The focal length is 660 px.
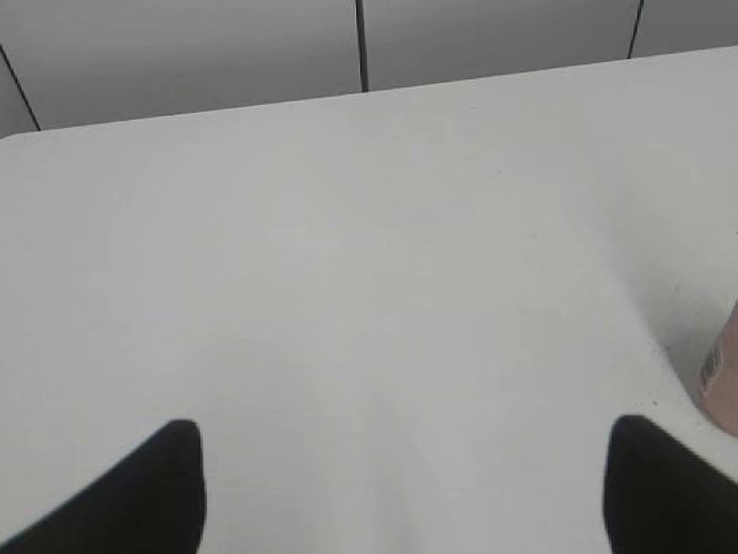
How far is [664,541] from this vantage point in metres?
0.092

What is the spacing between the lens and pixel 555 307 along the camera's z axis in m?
0.492

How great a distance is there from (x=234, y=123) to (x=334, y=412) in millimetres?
392

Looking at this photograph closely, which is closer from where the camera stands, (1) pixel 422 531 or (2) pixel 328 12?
(1) pixel 422 531

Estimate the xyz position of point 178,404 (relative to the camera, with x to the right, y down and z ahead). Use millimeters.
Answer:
(-127, 85, 449)

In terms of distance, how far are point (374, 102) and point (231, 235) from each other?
25.0 cm

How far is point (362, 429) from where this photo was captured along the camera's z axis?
1.393 feet

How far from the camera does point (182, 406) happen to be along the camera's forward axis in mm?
447

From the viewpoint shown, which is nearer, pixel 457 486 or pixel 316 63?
pixel 457 486

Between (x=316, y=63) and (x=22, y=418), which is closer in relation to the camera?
(x=22, y=418)

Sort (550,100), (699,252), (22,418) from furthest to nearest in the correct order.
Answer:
(550,100) > (699,252) > (22,418)

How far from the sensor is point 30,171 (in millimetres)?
664

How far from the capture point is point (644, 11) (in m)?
0.819

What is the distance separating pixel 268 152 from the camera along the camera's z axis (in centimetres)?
66.3

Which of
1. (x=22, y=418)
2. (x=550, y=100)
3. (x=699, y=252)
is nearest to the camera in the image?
(x=22, y=418)

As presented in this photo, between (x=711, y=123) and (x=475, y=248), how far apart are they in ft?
1.026

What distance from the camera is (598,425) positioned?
0.415 metres

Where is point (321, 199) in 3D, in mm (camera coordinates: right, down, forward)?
(-43, -70, 602)

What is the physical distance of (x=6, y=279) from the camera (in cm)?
55.2

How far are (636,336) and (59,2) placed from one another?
67.0 cm

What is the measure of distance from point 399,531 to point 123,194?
0.417 meters

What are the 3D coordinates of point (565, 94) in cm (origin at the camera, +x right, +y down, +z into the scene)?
(21.4, -19.8, 71.4)

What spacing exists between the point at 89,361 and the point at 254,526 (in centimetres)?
18.8
